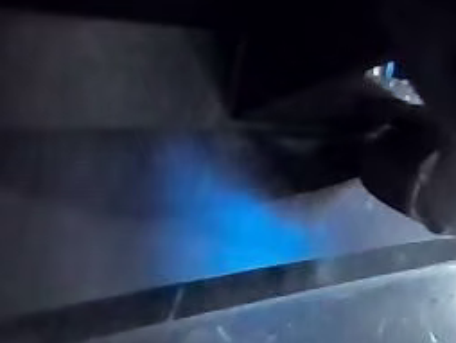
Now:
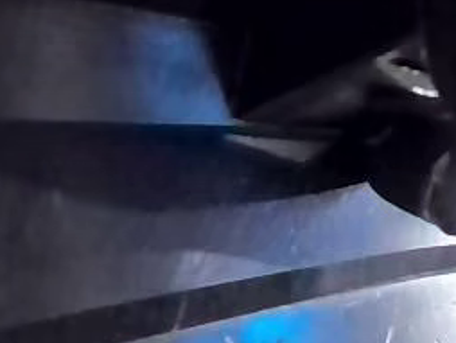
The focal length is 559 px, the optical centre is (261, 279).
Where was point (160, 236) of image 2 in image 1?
moved
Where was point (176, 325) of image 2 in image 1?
moved
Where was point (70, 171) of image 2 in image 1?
moved
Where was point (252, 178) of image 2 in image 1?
moved
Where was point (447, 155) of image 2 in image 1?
on the gripper
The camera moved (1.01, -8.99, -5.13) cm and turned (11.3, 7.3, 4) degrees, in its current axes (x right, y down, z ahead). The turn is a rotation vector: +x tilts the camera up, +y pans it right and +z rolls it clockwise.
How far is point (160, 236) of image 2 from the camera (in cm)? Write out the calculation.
In image 1: it moved, so can't triangulate
Depth by eye: about 8.9 cm
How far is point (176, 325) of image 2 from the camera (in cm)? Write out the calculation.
In image 1: it moved, so can't triangulate
Depth by eye: about 8.7 cm
